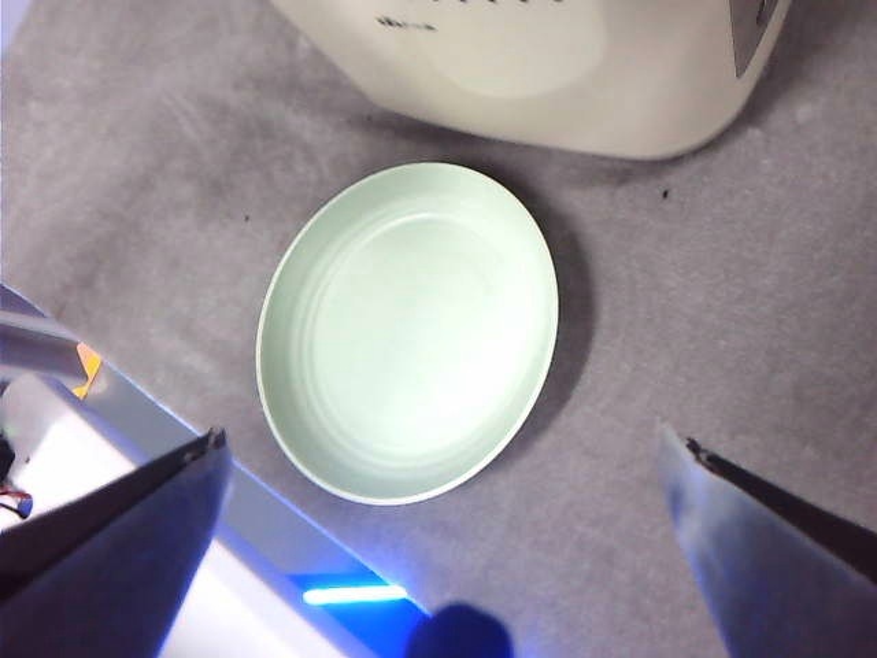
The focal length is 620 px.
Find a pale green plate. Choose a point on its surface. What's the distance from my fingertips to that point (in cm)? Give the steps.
Where the fingertips would meet: at (448, 446), depth ≈ 13.4 cm
Pale green plate: at (409, 321), depth ≈ 37.4 cm
Ahead = object depth - fingertip depth = 37.4 - 13.4 = 24.0 cm
Right of the fingertips ≈ -2.4 cm
Down from the fingertips ≈ -2.9 cm
Straight-line distance = √(ahead² + right² + down²) = √(24.0² + (-2.4)² + (-2.9)²) = 24.3 cm
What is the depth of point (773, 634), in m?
0.092
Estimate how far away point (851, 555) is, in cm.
8.4
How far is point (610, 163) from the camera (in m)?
0.341
